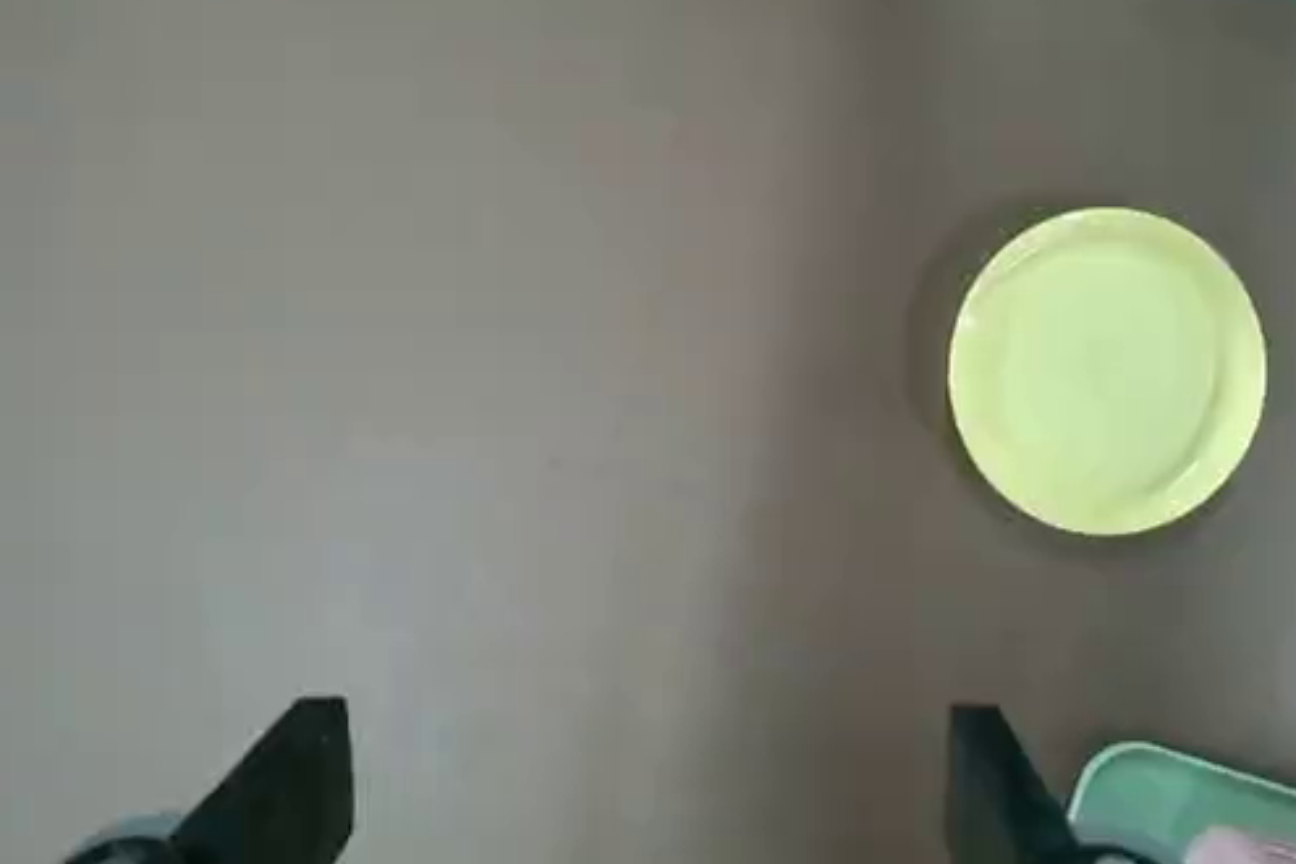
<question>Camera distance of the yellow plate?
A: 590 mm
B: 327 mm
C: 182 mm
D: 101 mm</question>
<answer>A</answer>
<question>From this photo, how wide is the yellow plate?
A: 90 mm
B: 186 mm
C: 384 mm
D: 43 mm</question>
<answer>B</answer>
